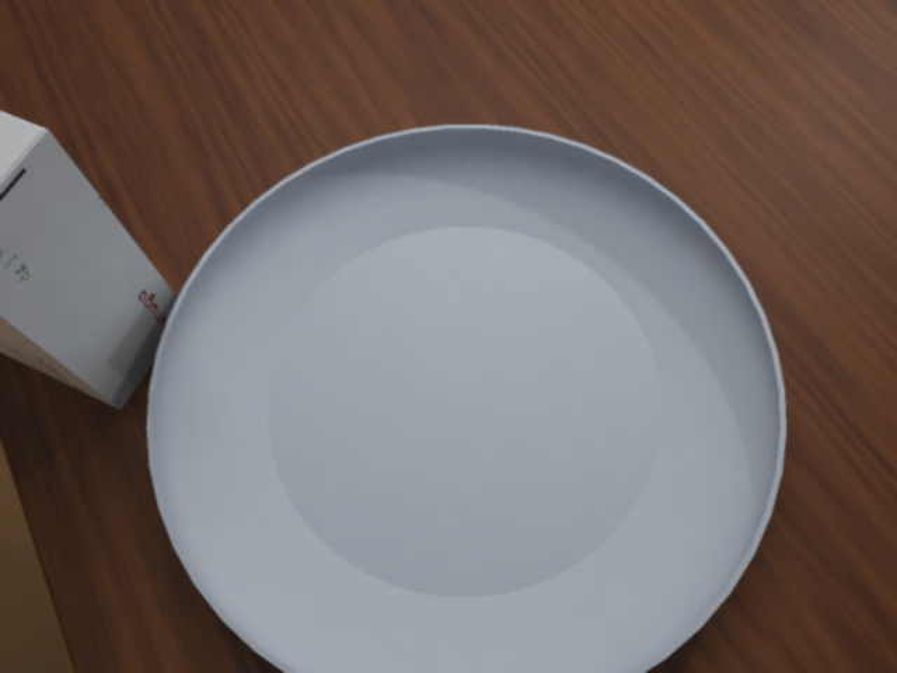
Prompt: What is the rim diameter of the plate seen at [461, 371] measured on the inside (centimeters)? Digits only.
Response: 20.4

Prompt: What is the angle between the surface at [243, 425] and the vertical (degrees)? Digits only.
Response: 77

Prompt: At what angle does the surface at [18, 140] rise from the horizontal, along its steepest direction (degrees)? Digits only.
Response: 0

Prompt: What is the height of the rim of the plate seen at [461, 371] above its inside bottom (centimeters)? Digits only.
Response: 1.9

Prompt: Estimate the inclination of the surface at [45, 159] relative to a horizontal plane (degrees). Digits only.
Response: 90

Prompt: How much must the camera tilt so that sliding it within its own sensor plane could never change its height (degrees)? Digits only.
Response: 25

